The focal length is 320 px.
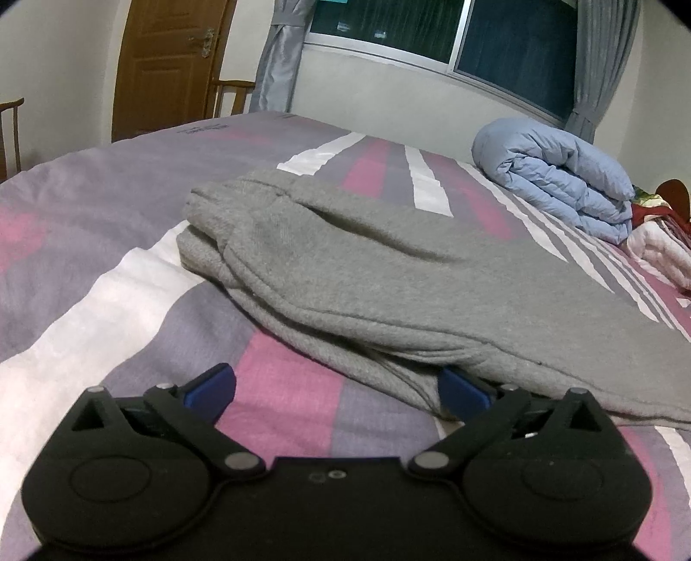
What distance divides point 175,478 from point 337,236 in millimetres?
185

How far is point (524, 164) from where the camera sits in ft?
2.427

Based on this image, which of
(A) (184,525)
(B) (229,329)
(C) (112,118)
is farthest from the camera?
(C) (112,118)

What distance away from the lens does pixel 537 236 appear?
1.504 ft

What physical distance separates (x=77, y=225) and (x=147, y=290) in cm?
12.5

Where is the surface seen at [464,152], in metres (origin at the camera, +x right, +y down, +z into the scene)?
(0.682, -0.782, 1.521)

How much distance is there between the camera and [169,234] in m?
0.215

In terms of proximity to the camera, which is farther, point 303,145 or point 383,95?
point 383,95

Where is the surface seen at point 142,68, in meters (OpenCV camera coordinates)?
(-1.184, -1.369, 1.276)

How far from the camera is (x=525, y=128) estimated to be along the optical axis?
71.9 cm

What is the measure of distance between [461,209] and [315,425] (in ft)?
1.396

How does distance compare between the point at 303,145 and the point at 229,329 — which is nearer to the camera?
the point at 229,329

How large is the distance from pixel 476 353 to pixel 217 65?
6.214ft

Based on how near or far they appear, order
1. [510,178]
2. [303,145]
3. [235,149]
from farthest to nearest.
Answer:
[510,178], [303,145], [235,149]

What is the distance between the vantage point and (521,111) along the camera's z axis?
1.369 metres

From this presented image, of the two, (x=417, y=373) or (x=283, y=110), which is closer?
(x=417, y=373)

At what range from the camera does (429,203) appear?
44.0 centimetres

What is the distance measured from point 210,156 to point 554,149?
34.80 inches

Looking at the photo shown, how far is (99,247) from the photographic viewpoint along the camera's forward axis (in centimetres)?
17.9

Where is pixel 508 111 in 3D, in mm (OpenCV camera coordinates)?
(938, -1021, 1372)

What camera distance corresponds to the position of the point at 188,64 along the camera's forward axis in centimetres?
129.2

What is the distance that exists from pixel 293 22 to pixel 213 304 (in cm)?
167.3

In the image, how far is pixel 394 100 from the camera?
56.14 inches
